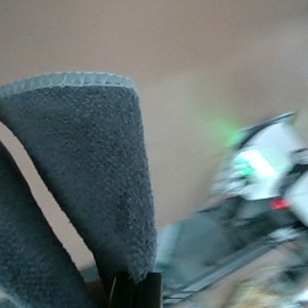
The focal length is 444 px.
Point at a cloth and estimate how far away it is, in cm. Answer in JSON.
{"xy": [82, 160], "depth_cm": 15.1}
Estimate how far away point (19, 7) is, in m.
0.500
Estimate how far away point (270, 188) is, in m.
0.921
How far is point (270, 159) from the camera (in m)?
0.909
